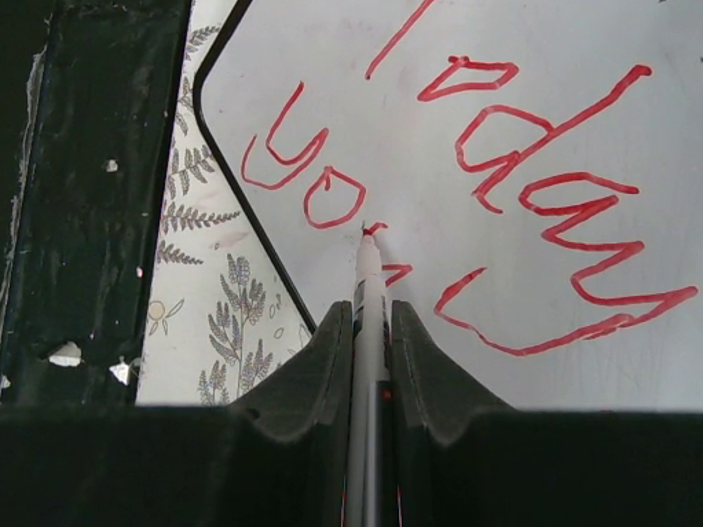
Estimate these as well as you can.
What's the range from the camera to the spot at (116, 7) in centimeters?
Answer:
26.1 centimetres
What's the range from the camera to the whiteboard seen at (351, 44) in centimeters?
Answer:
17.3 centimetres
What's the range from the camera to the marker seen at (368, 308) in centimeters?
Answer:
14.7 centimetres
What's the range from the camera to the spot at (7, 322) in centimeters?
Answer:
26.1 centimetres
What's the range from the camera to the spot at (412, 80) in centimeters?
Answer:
16.0 centimetres
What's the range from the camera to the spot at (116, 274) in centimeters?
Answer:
25.8 centimetres
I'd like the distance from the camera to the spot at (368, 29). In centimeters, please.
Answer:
16.7 centimetres
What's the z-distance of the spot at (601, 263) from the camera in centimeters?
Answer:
13.4 centimetres
